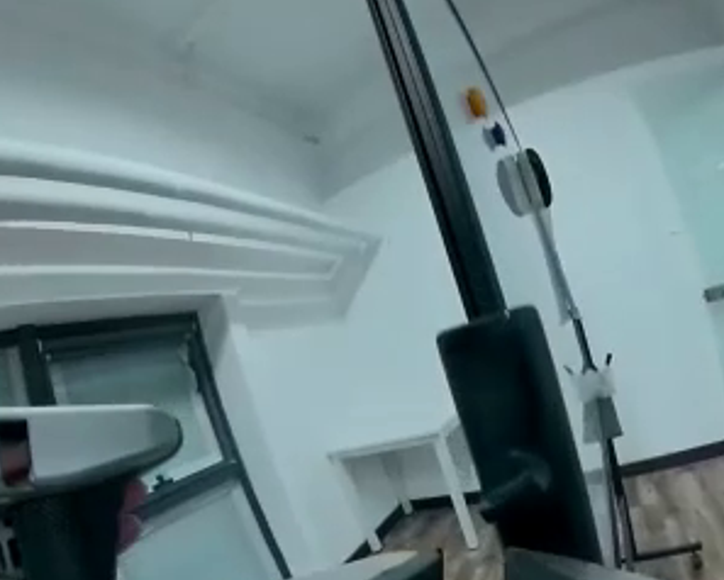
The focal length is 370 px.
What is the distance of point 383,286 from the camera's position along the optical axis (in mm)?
2724

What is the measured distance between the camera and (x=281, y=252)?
8.272 ft

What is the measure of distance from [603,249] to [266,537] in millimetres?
2652

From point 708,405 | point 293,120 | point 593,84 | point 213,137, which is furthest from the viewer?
point 293,120

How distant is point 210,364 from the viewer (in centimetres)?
213.8

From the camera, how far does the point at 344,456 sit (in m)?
2.168

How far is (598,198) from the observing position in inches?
75.43

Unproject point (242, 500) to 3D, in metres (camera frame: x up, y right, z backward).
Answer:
(-1.180, -0.758, -1.972)

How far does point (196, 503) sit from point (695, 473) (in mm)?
2850

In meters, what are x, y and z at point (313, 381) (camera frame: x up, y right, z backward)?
(-0.584, -0.332, -2.410)

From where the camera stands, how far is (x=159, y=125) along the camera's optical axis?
2.091m

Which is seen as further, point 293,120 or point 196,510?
point 293,120

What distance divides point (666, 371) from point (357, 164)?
2701 millimetres

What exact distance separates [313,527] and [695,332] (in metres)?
2.516

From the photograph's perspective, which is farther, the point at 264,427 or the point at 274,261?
the point at 274,261

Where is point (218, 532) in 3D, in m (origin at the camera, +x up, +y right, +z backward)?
(-1.271, -0.870, -1.789)

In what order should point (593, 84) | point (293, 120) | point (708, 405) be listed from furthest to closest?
point (293, 120)
point (593, 84)
point (708, 405)

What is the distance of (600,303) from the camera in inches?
73.80

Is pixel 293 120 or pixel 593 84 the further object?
pixel 293 120

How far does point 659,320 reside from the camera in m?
1.664

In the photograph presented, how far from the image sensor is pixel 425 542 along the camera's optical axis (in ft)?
6.495

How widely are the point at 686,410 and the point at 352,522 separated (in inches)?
88.86

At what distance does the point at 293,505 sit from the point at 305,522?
12.8 cm
